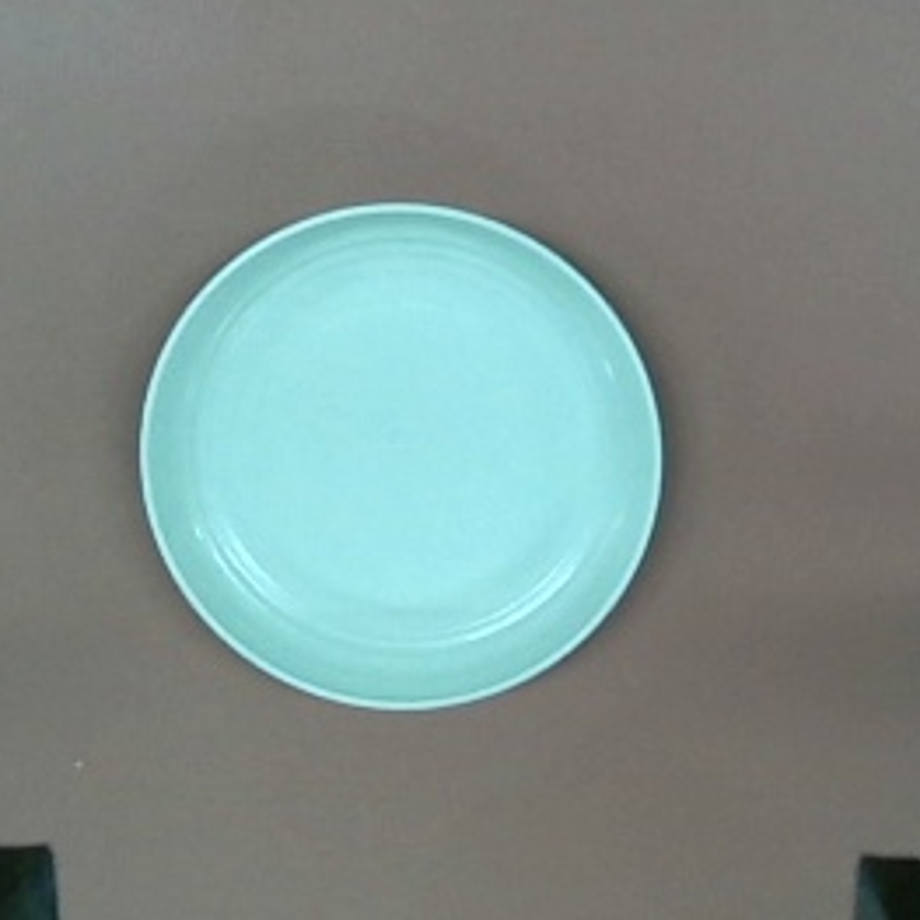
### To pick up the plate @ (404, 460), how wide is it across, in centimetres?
Close to 19.8 cm.

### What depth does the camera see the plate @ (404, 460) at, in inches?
Estimated at 21.1 in.

